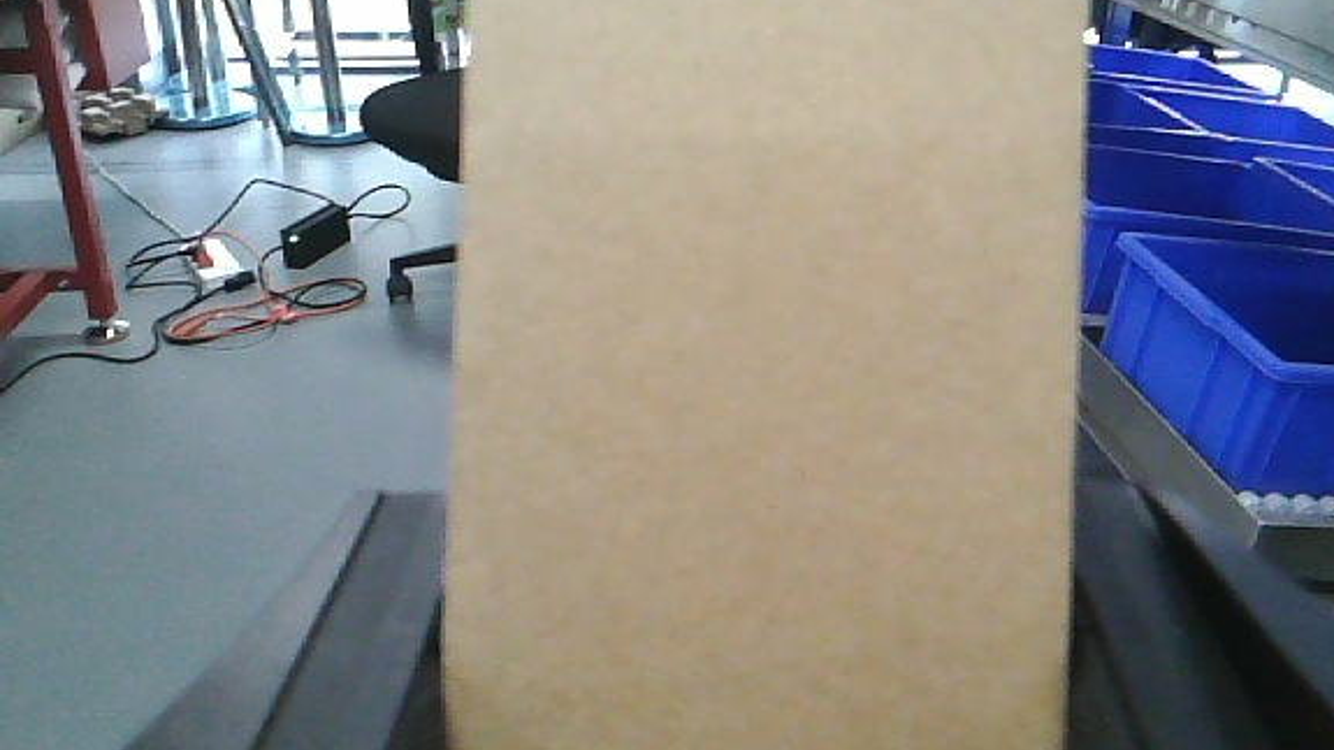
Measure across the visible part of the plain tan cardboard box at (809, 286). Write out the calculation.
True size ≈ 4.5 cm
Opposite edges: (458, 275), (1074, 295)
Size in pixels = √((1074 − 458)² + (295 − 275)²) = 616 px
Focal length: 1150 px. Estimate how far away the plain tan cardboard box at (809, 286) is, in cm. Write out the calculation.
Distance = focal length × true size ÷ size in pixels = 1150 × 4.5 ÷ 616 = 8.4 cm
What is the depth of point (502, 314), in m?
0.08
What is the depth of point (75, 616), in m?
1.55
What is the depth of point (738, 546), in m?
0.08
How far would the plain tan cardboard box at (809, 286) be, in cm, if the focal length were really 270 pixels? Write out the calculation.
Distance = focal length × true size ÷ size in pixels = 270 × 4.5 ÷ 616 = 2.0 cm
